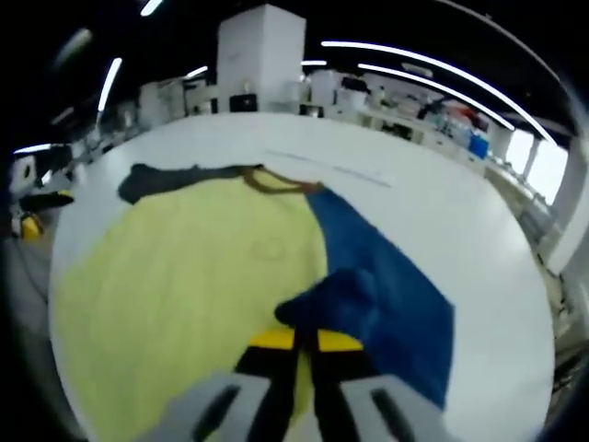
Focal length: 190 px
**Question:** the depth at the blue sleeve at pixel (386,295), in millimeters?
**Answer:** About 151 mm.

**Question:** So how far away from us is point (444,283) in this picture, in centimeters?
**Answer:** Estimated at 17 cm.

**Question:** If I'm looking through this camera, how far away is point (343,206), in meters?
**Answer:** 0.25 m, roughly.

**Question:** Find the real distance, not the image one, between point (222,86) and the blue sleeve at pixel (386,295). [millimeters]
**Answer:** They're about 3406 mm apart.

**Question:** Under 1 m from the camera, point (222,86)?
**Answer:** no

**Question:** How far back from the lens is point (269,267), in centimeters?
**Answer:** It's 17 cm away.

